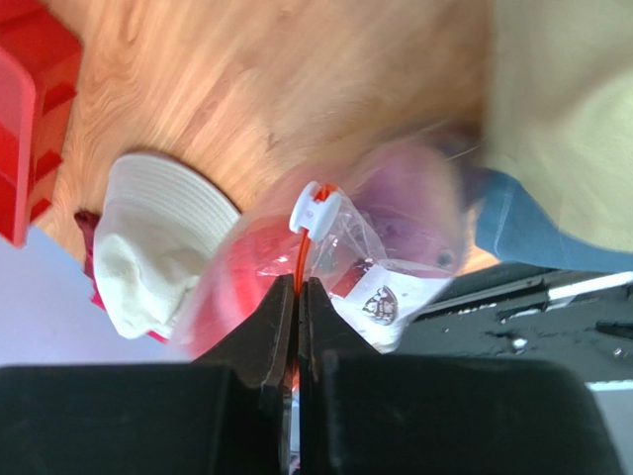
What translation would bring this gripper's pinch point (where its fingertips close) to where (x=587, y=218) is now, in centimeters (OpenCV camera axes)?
(12.3, -2.5, 3.6)

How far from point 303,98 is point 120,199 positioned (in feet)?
0.79

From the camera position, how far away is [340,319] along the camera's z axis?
10.4 cm

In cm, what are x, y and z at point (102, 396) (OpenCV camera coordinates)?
(-1.7, 1.2, 3.2)

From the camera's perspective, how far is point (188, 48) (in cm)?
34.9

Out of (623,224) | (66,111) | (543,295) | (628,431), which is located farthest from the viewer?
(66,111)

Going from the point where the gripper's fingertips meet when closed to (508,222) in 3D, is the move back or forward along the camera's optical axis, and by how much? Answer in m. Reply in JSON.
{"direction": "forward", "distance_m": 0.114}

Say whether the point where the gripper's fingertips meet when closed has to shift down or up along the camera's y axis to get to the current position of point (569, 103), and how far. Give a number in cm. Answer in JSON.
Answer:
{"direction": "up", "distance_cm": 6.2}

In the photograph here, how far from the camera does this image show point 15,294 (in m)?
0.74

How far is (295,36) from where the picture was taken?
302 mm

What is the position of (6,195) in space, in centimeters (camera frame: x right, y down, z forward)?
(-50.7, -6.9, 66.5)

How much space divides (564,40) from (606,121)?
29 millimetres

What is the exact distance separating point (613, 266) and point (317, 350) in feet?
0.61

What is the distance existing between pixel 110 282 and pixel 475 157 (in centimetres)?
39.1

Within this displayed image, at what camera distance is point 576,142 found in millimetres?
152

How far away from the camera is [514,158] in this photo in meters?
0.23

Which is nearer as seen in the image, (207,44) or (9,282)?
(207,44)

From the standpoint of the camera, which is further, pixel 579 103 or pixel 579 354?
pixel 579 354

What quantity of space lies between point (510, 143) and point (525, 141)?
32mm

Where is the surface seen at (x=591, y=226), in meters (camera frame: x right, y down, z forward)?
(0.117, -0.005, 0.186)

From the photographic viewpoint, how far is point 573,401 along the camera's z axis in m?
0.03

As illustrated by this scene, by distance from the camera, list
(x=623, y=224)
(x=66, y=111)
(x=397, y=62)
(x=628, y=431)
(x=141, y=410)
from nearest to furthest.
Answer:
(x=141, y=410)
(x=623, y=224)
(x=397, y=62)
(x=628, y=431)
(x=66, y=111)

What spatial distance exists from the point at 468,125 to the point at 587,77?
162 millimetres

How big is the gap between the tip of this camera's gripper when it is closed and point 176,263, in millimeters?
333

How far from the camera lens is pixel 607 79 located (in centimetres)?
12.8

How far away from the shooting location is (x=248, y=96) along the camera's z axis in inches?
14.01
